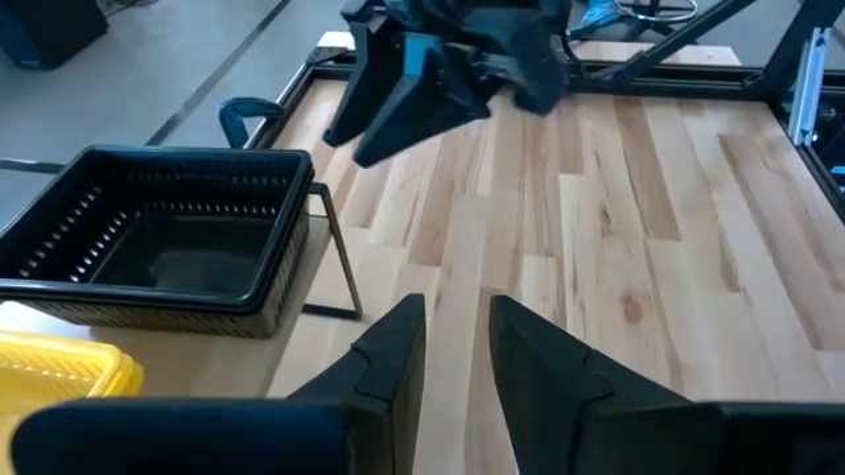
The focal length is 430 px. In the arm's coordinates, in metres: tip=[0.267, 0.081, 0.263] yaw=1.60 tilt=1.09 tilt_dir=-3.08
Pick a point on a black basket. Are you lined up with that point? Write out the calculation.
Black basket: at (173, 238)
Spot straight below the gripper: below the image
Error right in the image ≈ -0.198 m
Error up in the image ≈ 0.148 m
Image right, in the arm's axes = (cos(yaw), sin(yaw)) = (cos(1.60), sin(1.60)) = (-0.029, 1.000)
Image up, in the arm's axes = (-sin(yaw), cos(yaw)) = (-1.000, -0.029)
Move = error right × image right + error up × image up = -0.198 × (-0.029, 1.000) + 0.148 × (-1.000, -0.029) = (-0.142, -0.202) m
Target = tip + move = (0.267, 0.081) + (-0.142, -0.202) = (0.125, -0.121) m
Length of the move = √((-0.142)² + (-0.202)²) = 0.247 m
Lined up (within 0.02 m)? 0.247 ≥ 0.02, so no
